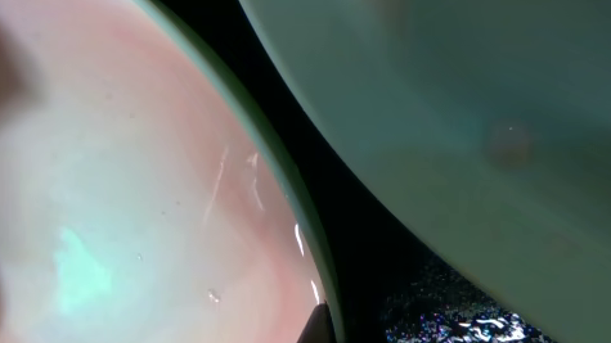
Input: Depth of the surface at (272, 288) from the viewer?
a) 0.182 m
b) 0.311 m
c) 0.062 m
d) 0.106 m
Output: d
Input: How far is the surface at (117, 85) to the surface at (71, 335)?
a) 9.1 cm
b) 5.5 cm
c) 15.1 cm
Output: a
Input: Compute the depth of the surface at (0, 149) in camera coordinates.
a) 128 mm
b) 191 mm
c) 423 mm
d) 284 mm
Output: a
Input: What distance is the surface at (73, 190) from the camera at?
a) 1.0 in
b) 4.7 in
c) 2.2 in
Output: b
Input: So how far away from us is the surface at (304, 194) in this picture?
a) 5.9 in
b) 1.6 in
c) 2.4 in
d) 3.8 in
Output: d
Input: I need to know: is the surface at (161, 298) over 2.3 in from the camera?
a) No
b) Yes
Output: b
